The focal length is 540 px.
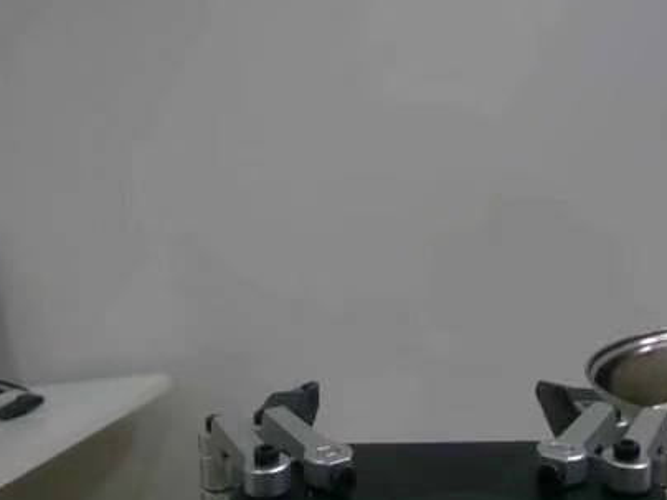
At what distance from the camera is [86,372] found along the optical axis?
74.4 cm

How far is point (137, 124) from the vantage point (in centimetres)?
71.2

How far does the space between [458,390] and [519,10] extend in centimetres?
46.0

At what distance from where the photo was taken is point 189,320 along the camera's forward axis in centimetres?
71.7

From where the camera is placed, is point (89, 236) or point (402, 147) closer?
point (402, 147)

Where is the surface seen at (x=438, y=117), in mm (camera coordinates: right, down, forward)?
(126, -157, 640)

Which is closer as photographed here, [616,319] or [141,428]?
[616,319]

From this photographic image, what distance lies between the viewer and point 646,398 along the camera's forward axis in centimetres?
47.2

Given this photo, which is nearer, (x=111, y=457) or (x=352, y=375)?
(x=352, y=375)

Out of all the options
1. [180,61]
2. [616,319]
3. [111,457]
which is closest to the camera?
[616,319]

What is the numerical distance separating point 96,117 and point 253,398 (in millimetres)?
404

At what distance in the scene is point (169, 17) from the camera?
693mm

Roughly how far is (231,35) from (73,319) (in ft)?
1.36

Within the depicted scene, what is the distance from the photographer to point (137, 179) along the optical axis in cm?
71.7

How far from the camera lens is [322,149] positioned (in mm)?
669

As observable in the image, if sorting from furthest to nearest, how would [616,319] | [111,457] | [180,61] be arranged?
[111,457], [180,61], [616,319]

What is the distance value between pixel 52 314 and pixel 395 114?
1.681 feet

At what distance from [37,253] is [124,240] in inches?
4.74

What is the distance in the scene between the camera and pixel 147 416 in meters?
0.74

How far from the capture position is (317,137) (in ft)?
2.20

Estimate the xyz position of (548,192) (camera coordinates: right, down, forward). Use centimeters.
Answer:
(25.7, -6.9, 62.1)

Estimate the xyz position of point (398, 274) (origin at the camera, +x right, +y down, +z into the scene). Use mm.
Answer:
(82, 31, 663)

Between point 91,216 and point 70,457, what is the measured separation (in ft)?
1.06
